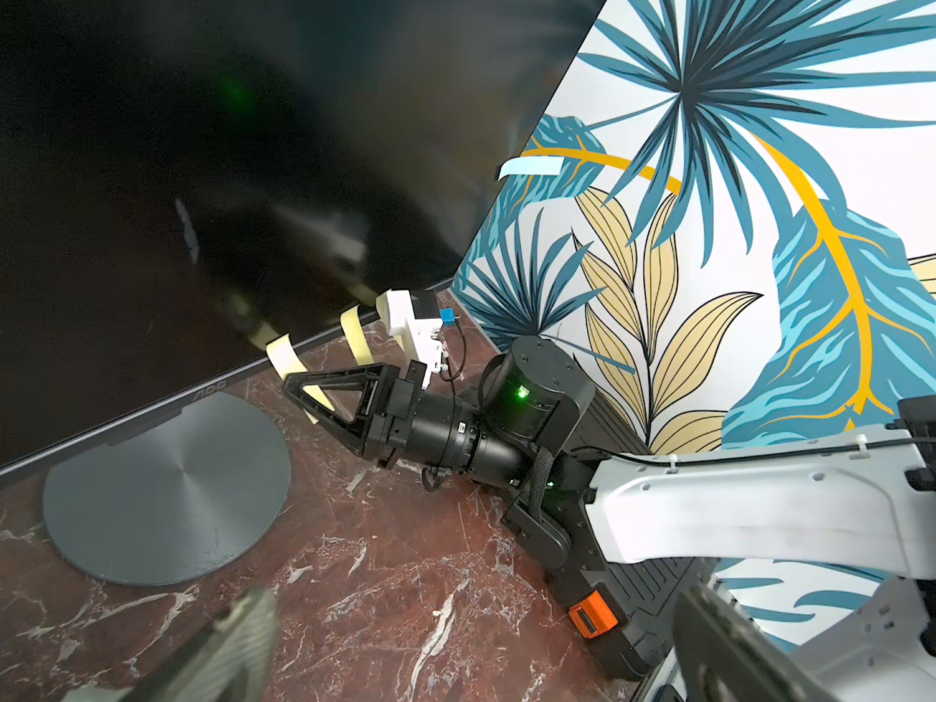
[request] What side-to-side motion aligns the claw with the sticky note at (283, 355) in cm? Leave out the unit. Count right as positive.
[reply] -15.6
[request] How far from the camera would you say the sticky note at (283, 355) is in cm? Leave out the unit.
[reply] 34.3
